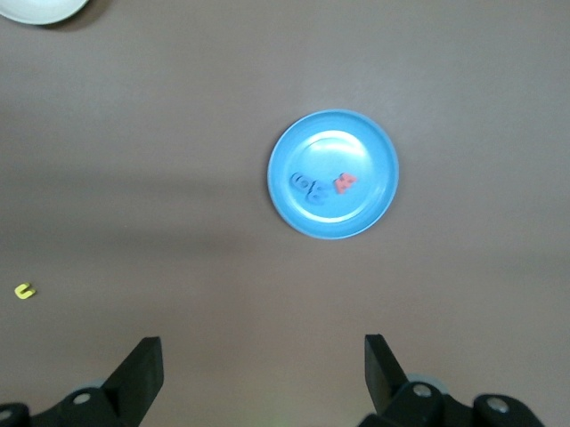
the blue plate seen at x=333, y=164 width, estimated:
19.7 centimetres
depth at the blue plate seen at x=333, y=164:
53.6 centimetres
